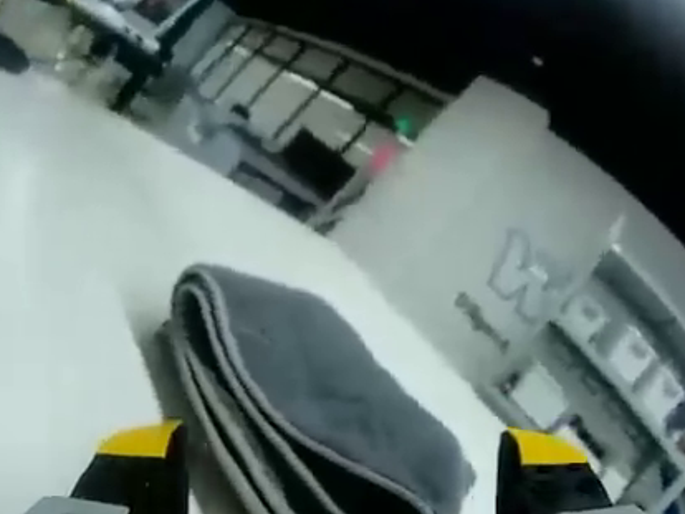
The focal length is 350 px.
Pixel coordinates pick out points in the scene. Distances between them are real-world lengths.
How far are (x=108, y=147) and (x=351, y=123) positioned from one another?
12.480 feet

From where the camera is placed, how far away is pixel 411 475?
0.433 feet

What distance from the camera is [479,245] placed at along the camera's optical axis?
103.27 inches

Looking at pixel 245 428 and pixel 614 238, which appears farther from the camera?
pixel 614 238

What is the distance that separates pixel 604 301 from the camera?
2.04 meters

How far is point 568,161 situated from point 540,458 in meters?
3.10

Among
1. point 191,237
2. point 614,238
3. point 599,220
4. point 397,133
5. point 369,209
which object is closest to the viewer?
point 191,237

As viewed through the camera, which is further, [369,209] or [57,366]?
[369,209]

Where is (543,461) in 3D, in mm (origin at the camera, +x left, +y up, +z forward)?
(-57, -56, 73)

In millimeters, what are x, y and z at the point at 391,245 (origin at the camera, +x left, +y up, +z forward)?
(-408, 97, 2906)

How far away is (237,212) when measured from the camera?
0.56 meters

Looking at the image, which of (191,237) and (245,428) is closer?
(245,428)

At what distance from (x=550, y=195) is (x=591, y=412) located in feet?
5.65

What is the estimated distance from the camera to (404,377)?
506 millimetres

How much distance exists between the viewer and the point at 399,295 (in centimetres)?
281.0

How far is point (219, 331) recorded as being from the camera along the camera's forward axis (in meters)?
0.16

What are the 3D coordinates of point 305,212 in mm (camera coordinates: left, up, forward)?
(298, 361, 2800)

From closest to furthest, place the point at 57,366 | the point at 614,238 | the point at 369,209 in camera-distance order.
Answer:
the point at 57,366 < the point at 614,238 < the point at 369,209

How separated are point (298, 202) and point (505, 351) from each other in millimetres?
1950

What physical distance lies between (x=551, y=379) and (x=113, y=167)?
2.35 meters

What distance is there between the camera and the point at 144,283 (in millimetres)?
220

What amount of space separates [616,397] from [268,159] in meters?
3.08

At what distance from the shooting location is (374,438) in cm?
15.4
